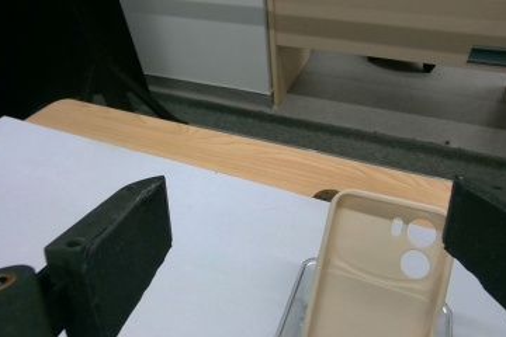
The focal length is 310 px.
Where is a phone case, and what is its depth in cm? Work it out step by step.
Position in the image: (380, 270)
Opposite edges: (317, 259), (445, 288)
Size in pixels = sqrt((445 - 317)^2 + (288 - 259)^2) = 131 px
Physical size ≈ 8.2 cm
Distance from the camera = focal length * physical size / size in pixels = 310 * 8.2 / 131 = 19.4 cm
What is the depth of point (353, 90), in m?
1.71
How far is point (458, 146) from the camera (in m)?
1.35
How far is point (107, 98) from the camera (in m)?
1.50
